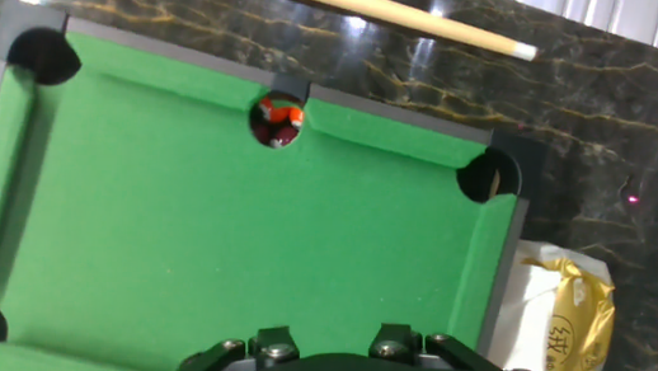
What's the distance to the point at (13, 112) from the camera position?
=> It's roughly 353 millimetres from the lens.
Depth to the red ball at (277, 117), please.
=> I'd say 403 millimetres.
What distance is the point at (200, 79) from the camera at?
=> 357 millimetres.
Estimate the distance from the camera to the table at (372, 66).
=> Looks like 432 millimetres.
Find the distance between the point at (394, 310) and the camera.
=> Approximately 379 millimetres.
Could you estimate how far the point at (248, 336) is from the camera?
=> Looks like 377 millimetres.
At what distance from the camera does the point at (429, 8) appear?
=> Approximately 433 millimetres.
